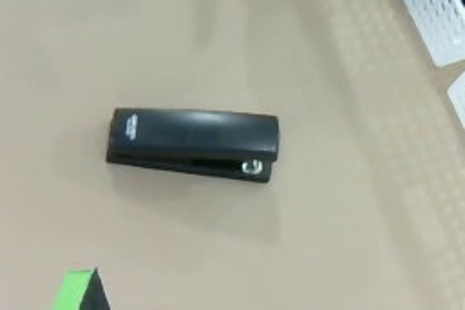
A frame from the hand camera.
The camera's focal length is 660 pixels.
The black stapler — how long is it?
0.113 m
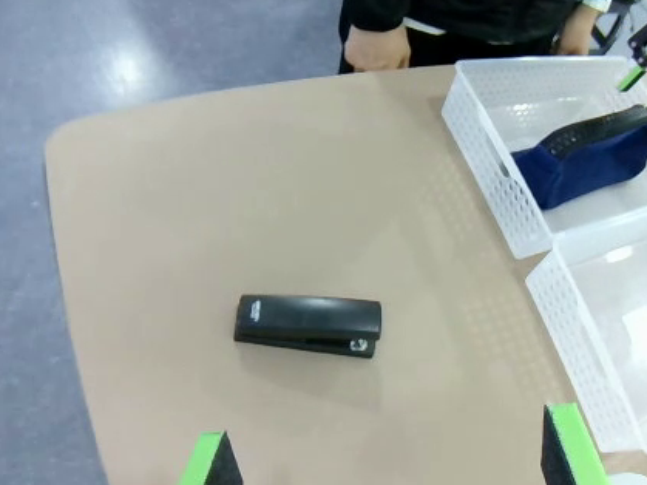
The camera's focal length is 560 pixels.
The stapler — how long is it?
0.113 m
